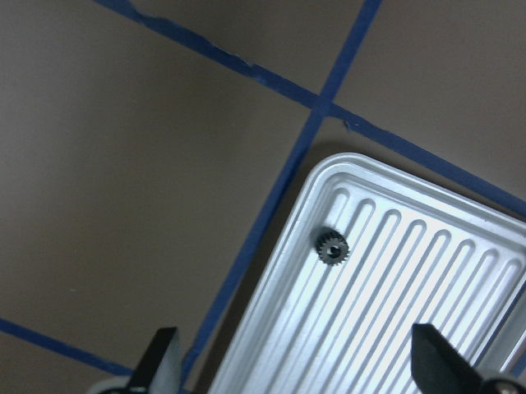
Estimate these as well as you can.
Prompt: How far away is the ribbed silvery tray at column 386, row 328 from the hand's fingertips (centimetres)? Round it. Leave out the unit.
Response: 15

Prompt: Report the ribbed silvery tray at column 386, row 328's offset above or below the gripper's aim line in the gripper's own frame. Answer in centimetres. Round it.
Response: 5 down

